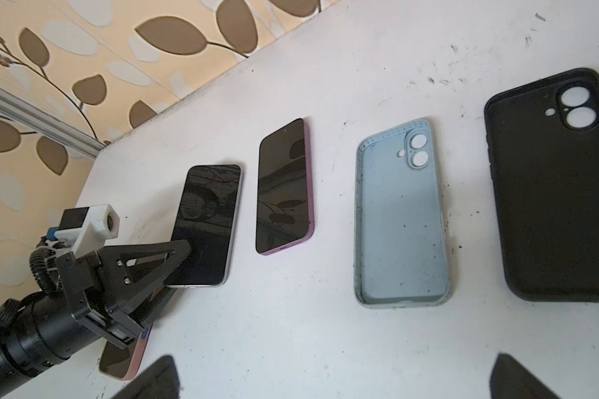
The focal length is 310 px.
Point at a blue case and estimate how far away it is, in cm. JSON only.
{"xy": [402, 274], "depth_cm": 23.9}
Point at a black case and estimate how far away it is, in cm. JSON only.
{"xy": [580, 251], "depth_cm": 18.5}
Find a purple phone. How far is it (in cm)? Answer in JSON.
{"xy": [284, 216], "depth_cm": 32.3}
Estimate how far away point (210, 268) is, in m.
0.349
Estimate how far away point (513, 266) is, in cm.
20.2
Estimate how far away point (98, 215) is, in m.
0.346
